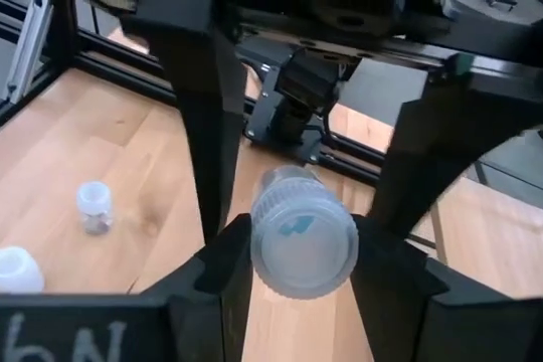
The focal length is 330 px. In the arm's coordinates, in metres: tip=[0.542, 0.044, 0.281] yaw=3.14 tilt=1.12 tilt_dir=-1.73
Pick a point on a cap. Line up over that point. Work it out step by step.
Cap: pixel (304, 246)
Where the gripper would land: (298, 236)
Error right in the picture ≈ -0.002 m
Error up in the picture ≈ -0.009 m
Picture right, in the arm's axes = (cos(yaw), sin(yaw)) = (cos(3.14), sin(3.14)) = (-1.000, 0.002)
Picture up, in the arm's axes = (-sin(yaw), cos(yaw)) = (-0.002, -1.000)
Move = error right × picture right + error up × picture up = -0.002 × (-1.000, 0.002) + (-0.009) × (-0.002, -1.000) = (0.002, 0.009) m
Target = tip + move = (0.542, 0.044) + (0.002, 0.009) = (0.544, 0.053) m
Length of the move = √(0.002² + 0.009²) = 0.009 m
Lined up already (within 0.02 m)? 0.009 < 0.02, so yes
